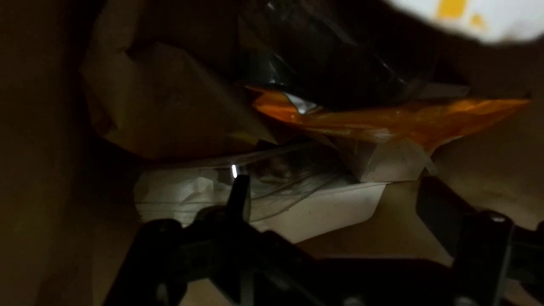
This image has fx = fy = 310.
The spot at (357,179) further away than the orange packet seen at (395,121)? Yes.
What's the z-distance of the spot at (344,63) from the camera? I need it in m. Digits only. 0.267
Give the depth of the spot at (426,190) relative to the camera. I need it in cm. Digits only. 15.2
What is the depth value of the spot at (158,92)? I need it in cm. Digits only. 22.5
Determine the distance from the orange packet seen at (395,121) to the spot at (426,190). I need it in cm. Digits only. 3.7
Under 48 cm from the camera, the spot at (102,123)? Yes.
